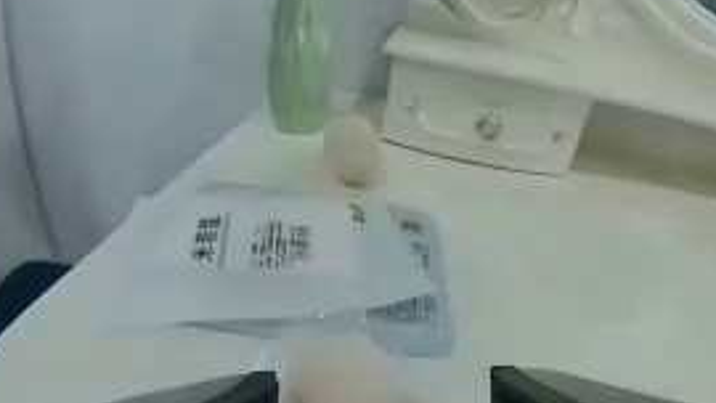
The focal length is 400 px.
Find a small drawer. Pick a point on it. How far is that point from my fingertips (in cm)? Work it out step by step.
Where the fingertips would meet: at (410, 355), depth ≈ 11.0 cm
Small drawer: at (444, 110), depth ≈ 31.7 cm
Ahead = object depth - fingertip depth = 31.7 - 11.0 = 20.7 cm
Right of the fingertips ≈ 4.2 cm
Down from the fingertips ≈ -10.4 cm
Distance = √(ahead² + right² + down²) = √(20.7² + 4.2² + (-10.4)²) = 23.5 cm
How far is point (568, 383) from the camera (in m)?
0.081
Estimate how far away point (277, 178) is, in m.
0.265
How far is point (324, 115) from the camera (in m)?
0.343
